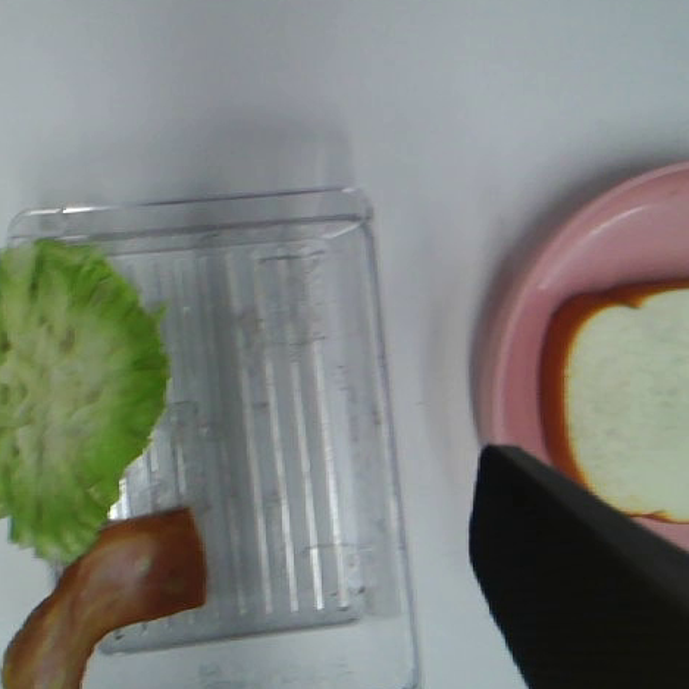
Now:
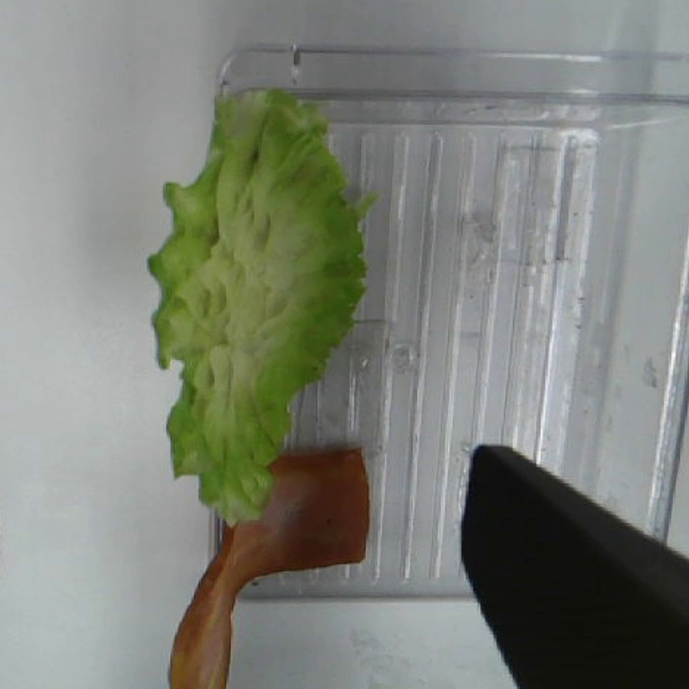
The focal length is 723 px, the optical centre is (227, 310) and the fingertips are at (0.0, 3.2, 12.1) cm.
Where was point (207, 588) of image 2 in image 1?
[38, 617]
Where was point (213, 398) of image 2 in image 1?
[22, 467]
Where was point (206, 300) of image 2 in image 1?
[4, 392]
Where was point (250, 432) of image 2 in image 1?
[75, 497]
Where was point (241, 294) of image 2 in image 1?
[49, 388]
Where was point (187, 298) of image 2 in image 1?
out of view
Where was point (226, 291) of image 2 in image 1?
[27, 385]
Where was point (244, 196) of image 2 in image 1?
[35, 314]
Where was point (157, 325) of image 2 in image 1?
out of view
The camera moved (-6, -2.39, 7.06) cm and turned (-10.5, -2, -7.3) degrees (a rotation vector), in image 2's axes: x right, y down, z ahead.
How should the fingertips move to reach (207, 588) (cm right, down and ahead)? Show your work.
Match in image 1: (38, 617)
Lens distortion: small
Corrected for the turn = (38, 617) rotated by (10.5, 2, 7.3) degrees = (47, 446)
Parallax in x = 47 − 207 = -160 px
Pixels from centre = 47 − 227 = -180 px
Depth = (focal length × move right − pixels from centre × move ahead) / parallax = (723 × (-6) − (-180) × 7.06) / (-160) = (-4338 − (-1270.8)) / (-160) = -3067.2 / (-160) = 19.2 cm
Right of the camera = (x − centre x) × depth / focal length = (207 − 227) × 19.2 / 723 = -0.5 cm
Down from the camera = (y − centre y) × depth / focal length = (588 − 310) × 19.2 / 723 = 7.4 cm
Offset = (right, down, depth) − fingertips = (-0.5, 7.4, 19.2) − (0.0, 3.2, 12.1) = (-0.5, 4.2, 7.1) cm
Between the fingers? no
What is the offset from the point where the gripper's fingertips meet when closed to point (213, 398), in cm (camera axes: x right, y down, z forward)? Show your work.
Match in image 1: (22, 467)
Lens distortion: small
Corrected for the turn = (22, 467) rotated by (10.5, 2, 7.3) degrees = (43, 307)
Parallax in x = 43 − 213 = -170 px
Pixels from centre = 43 − 227 = -184 px
Depth = (focal length × move right − pixels from centre × move ahead) / parallax = (723 × (-6) − (-184) × 7.06) / (-170) = (-4338 − (-1299.04)) / (-170) = -3038.96 / (-170) = 17.9 cm
Right of the camera = (x − centre x) × depth / focal length = (213 − 227) × 17.9 / 723 = -0.3 cm
Down from the camera = (y − centre y) × depth / focal length = (398 − 310) × 17.9 / 723 = 2.2 cm
Offset = (right, down, depth) − fingertips = (-0.3, 2.2, 17.9) − (0.0, 3.2, 12.1) = (-0.3, -1.0, 5.8) cm
Between the fingers? no
